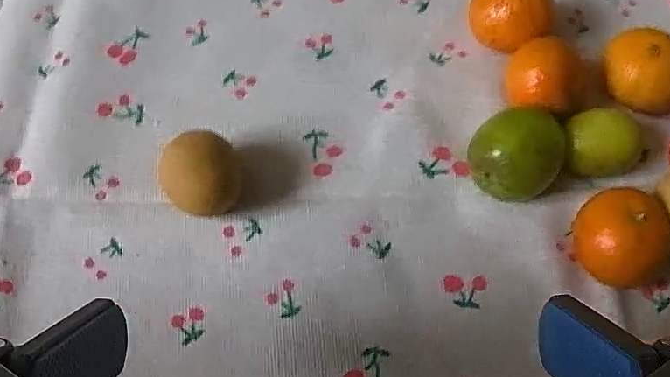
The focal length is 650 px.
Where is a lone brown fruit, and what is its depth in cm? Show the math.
Position in the image: (200, 173)
Edge pixels: (198, 130), (198, 216)
Size in the image = 216 − 130 = 86 px
Actual size ≈ 2.6 cm
Depth = focal length × actual size / size in the image = 650 × 2.6 / 86 = 19.7 cm
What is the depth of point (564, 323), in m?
0.12
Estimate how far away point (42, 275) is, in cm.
19.3
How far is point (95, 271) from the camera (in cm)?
19.6
